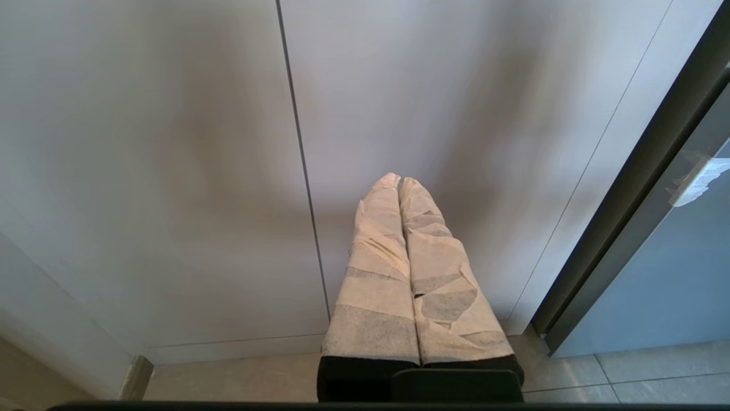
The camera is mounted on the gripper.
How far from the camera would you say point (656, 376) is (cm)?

Close to 95.7 cm.

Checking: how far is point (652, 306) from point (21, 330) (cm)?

~119.6 cm

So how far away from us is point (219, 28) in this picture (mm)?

The depth is 392 mm.

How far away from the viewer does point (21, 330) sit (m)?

0.568 m, roughly.

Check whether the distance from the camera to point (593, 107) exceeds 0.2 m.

yes

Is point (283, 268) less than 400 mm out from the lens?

no

